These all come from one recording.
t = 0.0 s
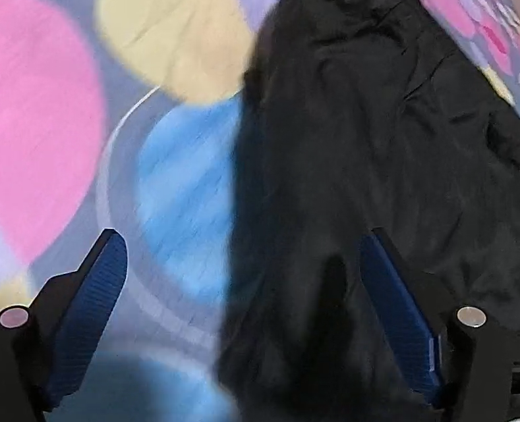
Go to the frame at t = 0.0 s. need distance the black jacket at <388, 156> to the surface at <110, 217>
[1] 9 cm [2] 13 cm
2
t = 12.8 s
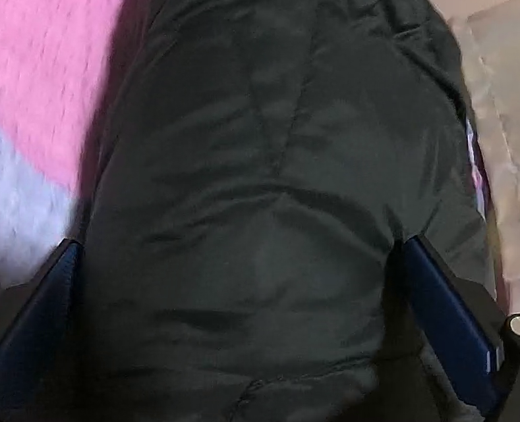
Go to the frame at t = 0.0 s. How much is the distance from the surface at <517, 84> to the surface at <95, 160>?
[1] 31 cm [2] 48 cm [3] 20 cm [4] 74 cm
4
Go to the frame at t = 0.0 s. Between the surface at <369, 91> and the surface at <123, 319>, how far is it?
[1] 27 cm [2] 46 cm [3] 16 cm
3
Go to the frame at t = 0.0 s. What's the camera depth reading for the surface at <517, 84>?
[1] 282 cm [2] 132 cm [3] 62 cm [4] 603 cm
3
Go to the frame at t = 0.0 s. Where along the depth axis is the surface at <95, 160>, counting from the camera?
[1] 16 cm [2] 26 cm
1
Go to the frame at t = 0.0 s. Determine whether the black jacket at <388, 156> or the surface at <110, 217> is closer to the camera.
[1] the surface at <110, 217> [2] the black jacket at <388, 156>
1
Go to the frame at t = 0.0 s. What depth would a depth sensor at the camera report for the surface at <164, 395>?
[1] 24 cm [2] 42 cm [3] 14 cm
3
